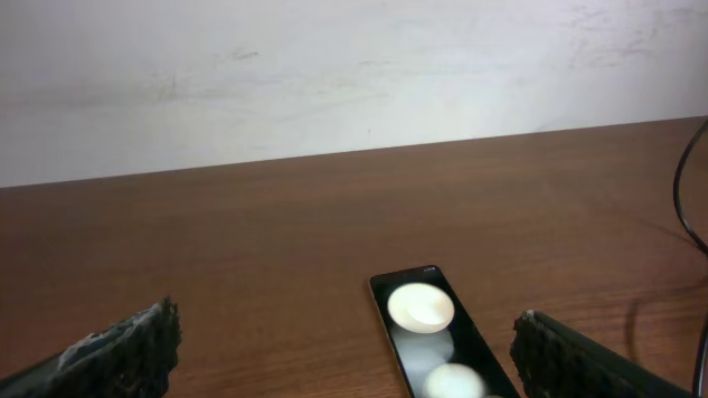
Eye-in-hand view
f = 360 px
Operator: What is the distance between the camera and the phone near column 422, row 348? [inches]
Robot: About 10.9 inches
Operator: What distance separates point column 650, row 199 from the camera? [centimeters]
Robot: About 45.8 centimeters
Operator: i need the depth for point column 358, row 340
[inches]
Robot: About 11.5 inches
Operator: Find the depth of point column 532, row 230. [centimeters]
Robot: About 41.3 centimeters
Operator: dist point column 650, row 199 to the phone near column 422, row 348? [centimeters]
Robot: About 39.0 centimeters
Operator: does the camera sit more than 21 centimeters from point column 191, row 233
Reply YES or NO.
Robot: YES
